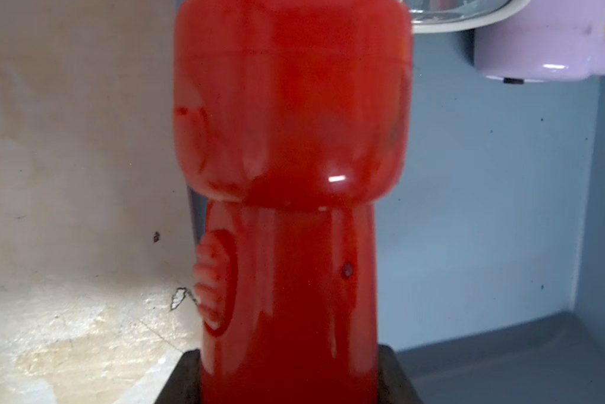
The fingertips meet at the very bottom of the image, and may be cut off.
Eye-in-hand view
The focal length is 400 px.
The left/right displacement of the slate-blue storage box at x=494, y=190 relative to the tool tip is 8.7 cm to the right.
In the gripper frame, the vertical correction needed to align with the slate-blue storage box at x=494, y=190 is 0.2 cm up.
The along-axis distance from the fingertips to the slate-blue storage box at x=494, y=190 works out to 7.4 cm.
